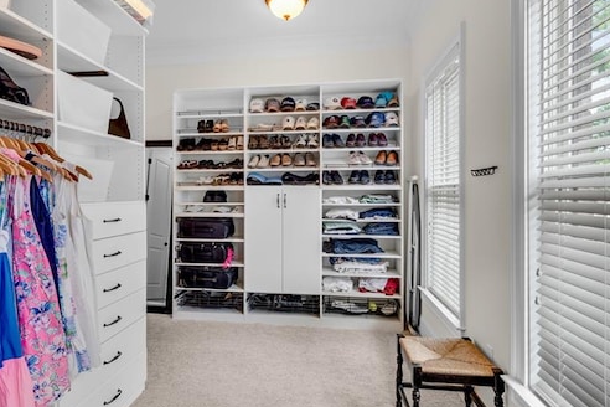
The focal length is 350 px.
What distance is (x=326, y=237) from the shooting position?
340cm

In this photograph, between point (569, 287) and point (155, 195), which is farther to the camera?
point (155, 195)

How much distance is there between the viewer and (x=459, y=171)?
219 centimetres

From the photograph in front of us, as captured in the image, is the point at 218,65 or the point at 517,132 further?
the point at 218,65

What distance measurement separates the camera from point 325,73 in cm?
353

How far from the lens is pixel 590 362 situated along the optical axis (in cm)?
123

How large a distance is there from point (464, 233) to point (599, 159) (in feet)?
3.41

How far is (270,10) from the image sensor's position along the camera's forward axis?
277 cm

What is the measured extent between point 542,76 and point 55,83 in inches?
80.7

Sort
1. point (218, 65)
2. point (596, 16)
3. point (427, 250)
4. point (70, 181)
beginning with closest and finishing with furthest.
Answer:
1. point (596, 16)
2. point (70, 181)
3. point (427, 250)
4. point (218, 65)

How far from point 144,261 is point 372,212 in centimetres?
210

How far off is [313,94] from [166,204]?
1951 millimetres

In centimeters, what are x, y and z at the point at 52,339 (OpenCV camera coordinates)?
(-95, 51, 127)

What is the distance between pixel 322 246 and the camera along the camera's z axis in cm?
341

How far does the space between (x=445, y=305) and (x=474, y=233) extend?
0.79m

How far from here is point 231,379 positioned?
7.72 ft

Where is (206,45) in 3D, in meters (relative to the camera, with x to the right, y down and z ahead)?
(-1.05, -1.68, 3.53)

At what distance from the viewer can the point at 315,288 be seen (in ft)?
10.8

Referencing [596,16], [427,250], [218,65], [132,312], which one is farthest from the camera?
[218,65]

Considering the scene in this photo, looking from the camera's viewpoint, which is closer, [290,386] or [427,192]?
[290,386]

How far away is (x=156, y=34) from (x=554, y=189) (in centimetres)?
346

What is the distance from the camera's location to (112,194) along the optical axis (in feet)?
6.99

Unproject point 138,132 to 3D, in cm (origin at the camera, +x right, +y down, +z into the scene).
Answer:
(-106, -45, 211)
